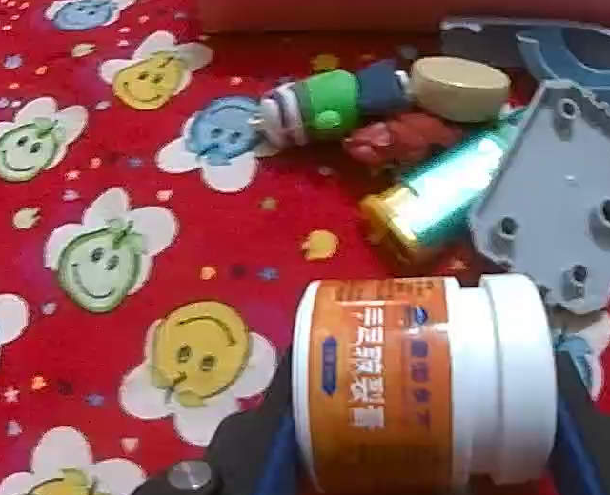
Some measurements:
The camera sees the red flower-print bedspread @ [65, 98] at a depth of 19.9 centimetres.
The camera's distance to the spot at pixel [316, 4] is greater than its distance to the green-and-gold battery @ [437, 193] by 3.7 centimetres.
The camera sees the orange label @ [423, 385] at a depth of 9.0 centimetres.
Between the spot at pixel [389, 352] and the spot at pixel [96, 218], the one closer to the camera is the spot at pixel [389, 352].
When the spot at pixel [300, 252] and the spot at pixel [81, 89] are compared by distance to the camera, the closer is the spot at pixel [300, 252].
